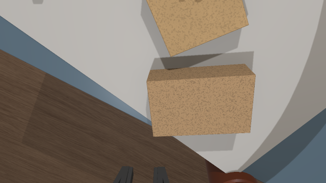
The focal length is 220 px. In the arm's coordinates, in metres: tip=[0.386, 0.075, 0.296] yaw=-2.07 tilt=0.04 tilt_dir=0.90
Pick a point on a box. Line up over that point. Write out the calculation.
Box: pixel (201, 100)
Spot straight below the gripper: (163, 59)
Offset right in the image ≈ 0.053 m
Offset up in the image ≈ -0.041 m
Image right, in the arm's axes = (cos(yaw), sin(yaw)) = (cos(-2.07), sin(-2.07)) = (-0.479, -0.878)
Image up, in the arm's axes = (-sin(yaw), cos(yaw)) = (0.878, -0.479)
Move = offset right * image right + offset up * image up = 0.053 * (-0.479, -0.878) + (-0.041) * (0.878, -0.479) = (-0.061, -0.027) m
Target = tip + move = (0.386, 0.075) + (-0.061, -0.027) = (0.325, 0.048) m
Length of the move = sqrt((-0.061)^2 + (-0.027)^2) = 0.067 m
Lined up before the move (within 0.02 m)? 0.067 >= 0.02, so no
